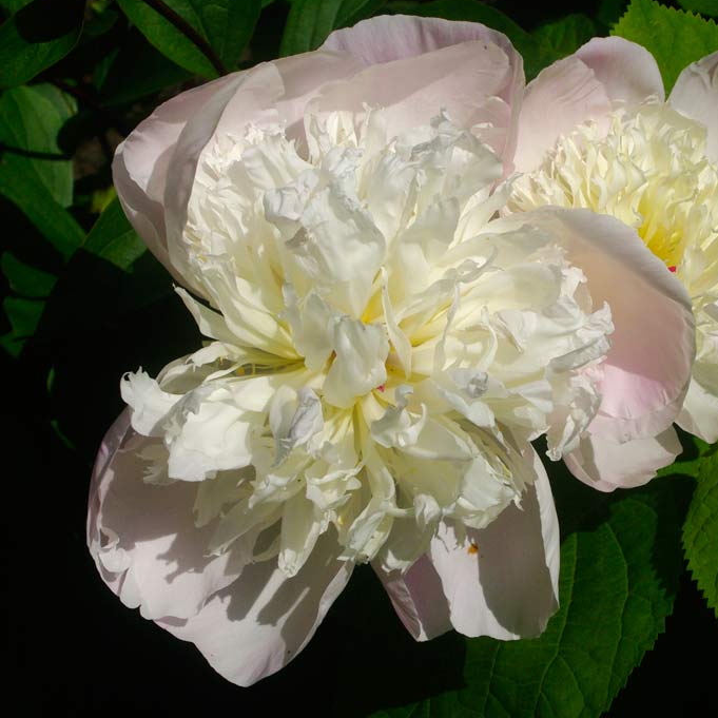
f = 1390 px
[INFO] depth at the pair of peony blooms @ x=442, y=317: 39.7 cm
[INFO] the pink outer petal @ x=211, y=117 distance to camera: 38.3 cm
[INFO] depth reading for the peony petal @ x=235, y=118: 40.2 cm
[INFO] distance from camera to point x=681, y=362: 39.1 cm
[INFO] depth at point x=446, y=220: 38.4 cm
